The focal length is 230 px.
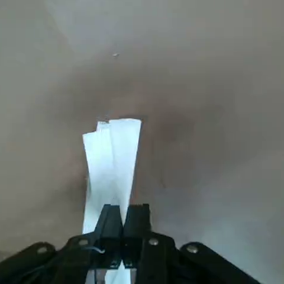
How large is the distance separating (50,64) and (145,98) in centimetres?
6.9

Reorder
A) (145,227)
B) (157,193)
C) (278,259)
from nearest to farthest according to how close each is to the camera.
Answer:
(145,227)
(157,193)
(278,259)

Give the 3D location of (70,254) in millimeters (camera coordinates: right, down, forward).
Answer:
(-28, 45, 90)

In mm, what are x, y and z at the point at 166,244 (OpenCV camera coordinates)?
(11, 45, 100)

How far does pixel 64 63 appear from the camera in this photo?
0.156 meters

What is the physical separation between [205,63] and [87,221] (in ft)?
0.525

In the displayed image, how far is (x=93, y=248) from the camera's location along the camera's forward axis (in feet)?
0.320

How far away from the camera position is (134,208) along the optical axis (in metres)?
0.137

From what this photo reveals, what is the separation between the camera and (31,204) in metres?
0.196

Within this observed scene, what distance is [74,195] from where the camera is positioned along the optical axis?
195 millimetres

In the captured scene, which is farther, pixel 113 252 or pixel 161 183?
pixel 161 183

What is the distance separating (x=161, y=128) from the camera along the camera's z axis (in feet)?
0.582

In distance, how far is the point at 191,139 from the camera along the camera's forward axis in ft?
0.596

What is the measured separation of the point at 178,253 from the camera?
0.317 feet

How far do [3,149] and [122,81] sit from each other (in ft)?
0.351

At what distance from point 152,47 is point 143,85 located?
0.085 feet

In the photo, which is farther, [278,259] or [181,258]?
[278,259]
